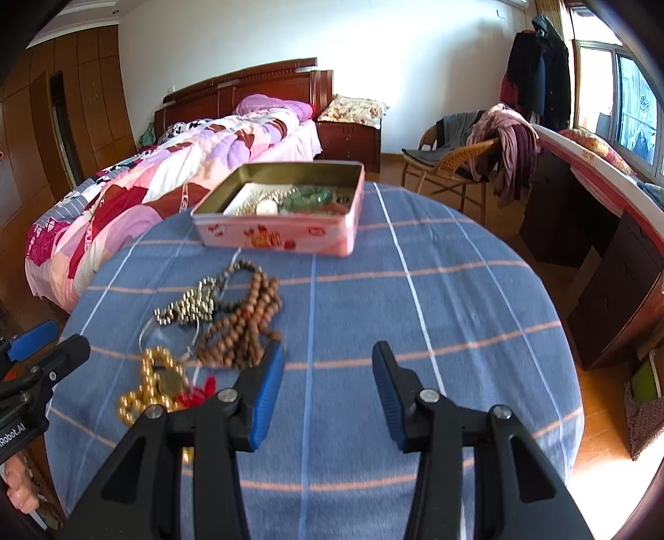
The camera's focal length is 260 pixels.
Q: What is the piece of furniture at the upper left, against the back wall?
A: A bed with a dark wooden headboard
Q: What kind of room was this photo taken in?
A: It was taken in a bedroom with a wooden floor.
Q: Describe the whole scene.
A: A round table with a blue checked cloth stands in a bedroom, holding a pink box and a pile of beaded jewelry, with black gripper jaws reaching in from the bottom. Behind it are a bed with a colorful patchwork cover, a chair with clothes draped over it, and a desk near a window. A dark jacket hangs by the window.
Q: Roughly how far is the pink patchwork quilt near <166, 166> from the pink tin box near <278, 239> in the actual scene? Roughly is fine. Reply in plain English.
A: Straight-line distance, the pink patchwork quilt near <166, 166> to the pink tin box near <278, 239>: 80 cm.
Q: If I'm looking through this camera, how far away is the pink patchwork quilt near <166, 166>? Roughly is fine. Use a full sentence.
A: The distance from the camera to the pink patchwork quilt near <166, 166> is 73 cm.
Q: how far away is the blue checked cloth near <415, 299> from the camera in this shot
Roughly is fine. Use a full sentence.
A: The blue checked cloth near <415, 299> appears at a camera distance of 22 cm.
